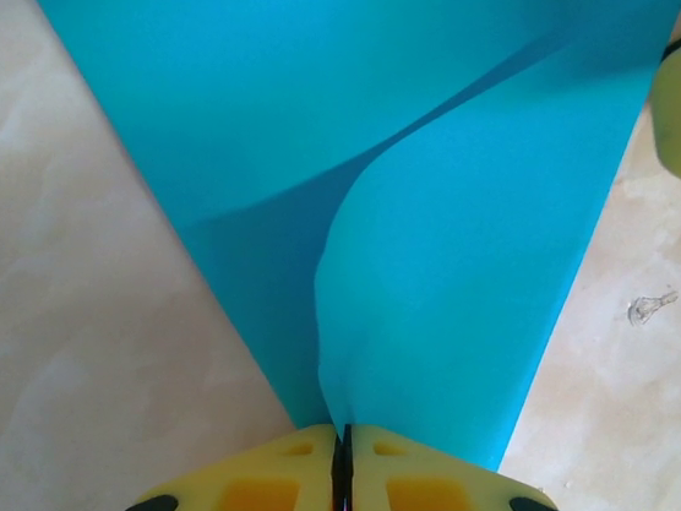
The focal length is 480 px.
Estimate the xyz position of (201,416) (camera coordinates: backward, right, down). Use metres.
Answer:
(-0.084, -0.025, 0.028)

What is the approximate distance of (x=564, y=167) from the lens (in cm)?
9.5

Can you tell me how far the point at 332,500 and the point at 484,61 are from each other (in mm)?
77

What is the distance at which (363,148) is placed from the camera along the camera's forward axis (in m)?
0.084

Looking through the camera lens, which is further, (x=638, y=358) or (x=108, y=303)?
(x=638, y=358)

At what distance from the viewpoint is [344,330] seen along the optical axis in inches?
3.50

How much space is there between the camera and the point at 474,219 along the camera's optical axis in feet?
0.302

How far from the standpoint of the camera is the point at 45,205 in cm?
7.3

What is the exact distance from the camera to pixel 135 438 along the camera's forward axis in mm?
82

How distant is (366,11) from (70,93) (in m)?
0.048

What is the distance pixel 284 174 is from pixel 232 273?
1.9 centimetres

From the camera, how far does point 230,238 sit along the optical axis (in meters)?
0.081

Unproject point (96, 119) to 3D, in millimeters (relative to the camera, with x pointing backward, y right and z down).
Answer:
(-73, -37, -20)

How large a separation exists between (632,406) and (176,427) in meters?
0.103

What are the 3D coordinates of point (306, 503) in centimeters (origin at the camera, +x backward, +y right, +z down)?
(-6.1, -0.4, 3.2)

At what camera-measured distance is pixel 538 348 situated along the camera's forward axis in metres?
0.101

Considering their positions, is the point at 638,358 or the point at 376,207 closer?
the point at 376,207

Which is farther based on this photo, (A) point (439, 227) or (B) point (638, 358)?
(B) point (638, 358)

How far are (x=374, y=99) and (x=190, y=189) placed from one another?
0.034 meters

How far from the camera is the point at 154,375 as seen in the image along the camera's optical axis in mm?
81
